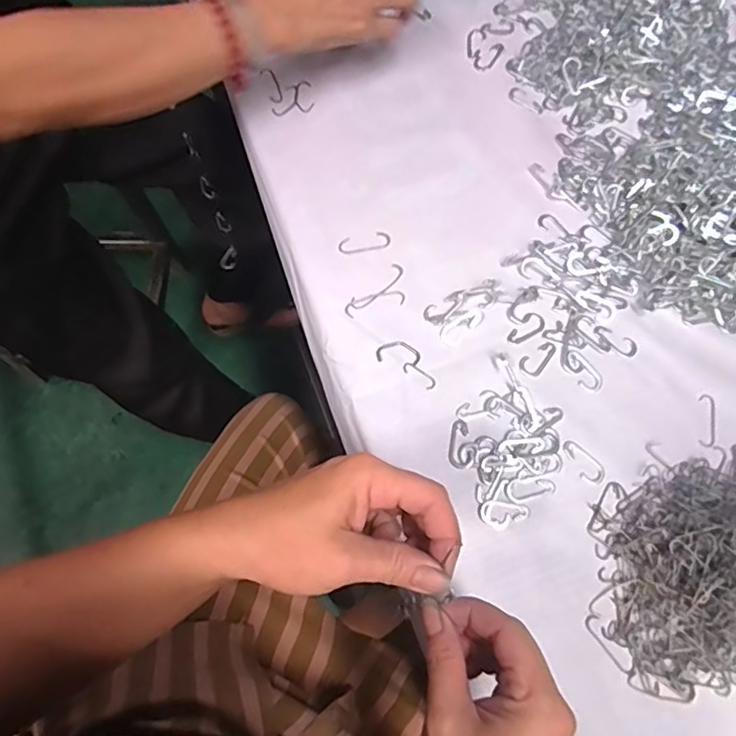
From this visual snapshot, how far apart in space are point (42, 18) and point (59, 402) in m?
0.97

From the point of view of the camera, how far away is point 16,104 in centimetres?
37.0

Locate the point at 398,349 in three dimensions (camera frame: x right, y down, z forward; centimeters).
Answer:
(2.5, -1.5, 44.2)

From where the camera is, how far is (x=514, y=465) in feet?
1.36

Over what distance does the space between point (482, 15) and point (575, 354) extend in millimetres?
373

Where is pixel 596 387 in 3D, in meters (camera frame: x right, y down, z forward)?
(0.182, 0.016, 0.438)

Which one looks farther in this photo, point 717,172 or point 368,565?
point 717,172

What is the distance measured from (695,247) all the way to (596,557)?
26.7 cm

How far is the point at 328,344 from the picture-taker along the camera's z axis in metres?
0.45

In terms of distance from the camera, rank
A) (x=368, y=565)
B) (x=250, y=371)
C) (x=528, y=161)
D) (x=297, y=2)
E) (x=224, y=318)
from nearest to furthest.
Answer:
(x=368, y=565)
(x=297, y=2)
(x=528, y=161)
(x=224, y=318)
(x=250, y=371)

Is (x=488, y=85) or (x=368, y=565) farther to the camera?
(x=488, y=85)

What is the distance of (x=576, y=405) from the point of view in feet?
1.42

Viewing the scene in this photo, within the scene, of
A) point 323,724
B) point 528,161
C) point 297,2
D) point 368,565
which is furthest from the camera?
point 528,161

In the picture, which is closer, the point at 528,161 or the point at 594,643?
the point at 594,643

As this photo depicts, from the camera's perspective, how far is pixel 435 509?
10.88 inches

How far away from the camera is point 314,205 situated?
48.6 centimetres

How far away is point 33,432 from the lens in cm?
118.3

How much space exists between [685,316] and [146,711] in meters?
0.49

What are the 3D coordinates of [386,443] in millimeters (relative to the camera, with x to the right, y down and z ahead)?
(14, 57, 419)

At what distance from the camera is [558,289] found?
464 millimetres

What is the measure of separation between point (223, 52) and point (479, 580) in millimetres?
433

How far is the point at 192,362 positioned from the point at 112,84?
51.2 centimetres

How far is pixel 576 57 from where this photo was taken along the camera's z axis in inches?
21.10
